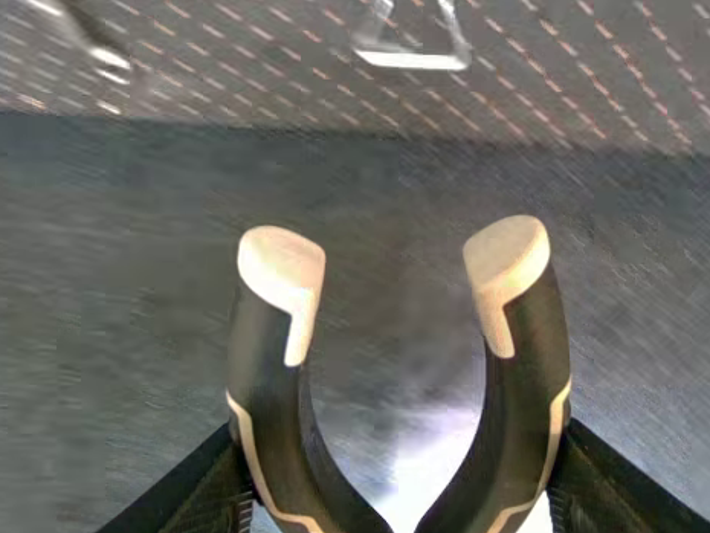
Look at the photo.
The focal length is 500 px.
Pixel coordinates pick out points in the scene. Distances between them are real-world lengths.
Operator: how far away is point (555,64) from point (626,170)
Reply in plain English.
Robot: It's about 9.4 centimeters.
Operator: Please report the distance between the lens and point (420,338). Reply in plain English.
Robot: Point (420,338) sits about 28.9 centimeters away.
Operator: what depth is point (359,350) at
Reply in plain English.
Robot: Around 29.0 centimeters.
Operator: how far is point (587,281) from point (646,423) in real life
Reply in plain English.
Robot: I'd say 8.7 centimeters.
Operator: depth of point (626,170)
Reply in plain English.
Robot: Somewhere near 29.8 centimeters.
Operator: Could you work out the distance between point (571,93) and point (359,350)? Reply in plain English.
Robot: Around 18.9 centimeters, point to point.
